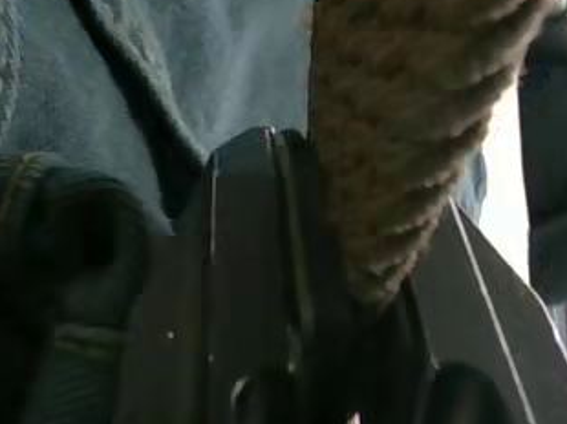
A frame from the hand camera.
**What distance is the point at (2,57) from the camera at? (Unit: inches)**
About 4.3 inches

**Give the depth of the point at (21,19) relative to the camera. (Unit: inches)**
About 4.6 inches

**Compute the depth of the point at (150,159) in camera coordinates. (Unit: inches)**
About 5.9 inches

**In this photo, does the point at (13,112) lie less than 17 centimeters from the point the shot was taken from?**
Yes

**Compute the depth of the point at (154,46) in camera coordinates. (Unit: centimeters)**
About 15.7 centimeters

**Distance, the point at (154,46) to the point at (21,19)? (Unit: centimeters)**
About 4.4 centimeters

